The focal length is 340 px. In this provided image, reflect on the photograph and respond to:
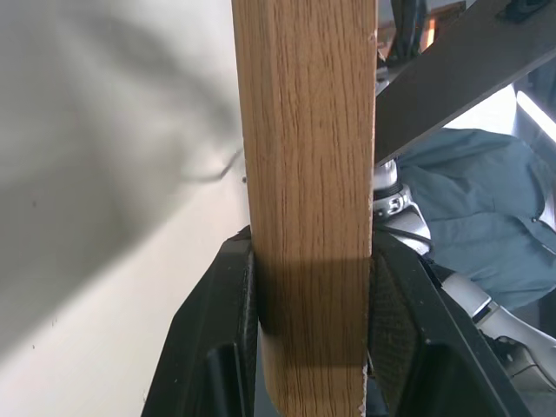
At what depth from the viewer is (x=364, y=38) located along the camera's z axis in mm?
69

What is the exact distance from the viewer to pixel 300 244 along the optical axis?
76 millimetres

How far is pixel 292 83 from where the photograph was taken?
0.071 meters

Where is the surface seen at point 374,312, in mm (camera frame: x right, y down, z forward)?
(22, 24, 79)

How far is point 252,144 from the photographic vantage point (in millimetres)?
76

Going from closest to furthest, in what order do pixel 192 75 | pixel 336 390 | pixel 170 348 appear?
pixel 170 348, pixel 336 390, pixel 192 75

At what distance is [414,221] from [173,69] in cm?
25.6

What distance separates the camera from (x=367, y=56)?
6.9 centimetres

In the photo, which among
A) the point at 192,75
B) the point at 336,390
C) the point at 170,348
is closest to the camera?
the point at 170,348

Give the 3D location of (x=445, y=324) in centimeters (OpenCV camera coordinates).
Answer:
(3.0, 2.1, 6.1)

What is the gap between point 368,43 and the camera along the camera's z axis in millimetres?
69

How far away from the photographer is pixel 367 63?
0.228 ft

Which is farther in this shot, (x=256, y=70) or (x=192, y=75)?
(x=192, y=75)

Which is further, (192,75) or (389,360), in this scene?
(192,75)

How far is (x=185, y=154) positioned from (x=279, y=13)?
0.631ft

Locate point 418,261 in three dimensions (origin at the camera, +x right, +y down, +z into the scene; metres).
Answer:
(0.031, 0.011, 0.075)

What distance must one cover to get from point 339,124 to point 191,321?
4.9 cm

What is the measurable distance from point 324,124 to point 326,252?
2.8 cm

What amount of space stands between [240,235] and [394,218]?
0.918 feet

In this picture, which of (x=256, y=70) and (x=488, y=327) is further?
(x=488, y=327)

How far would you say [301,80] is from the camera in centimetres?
7.0

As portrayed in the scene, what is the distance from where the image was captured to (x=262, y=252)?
0.079 m

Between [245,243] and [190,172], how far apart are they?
0.182 metres
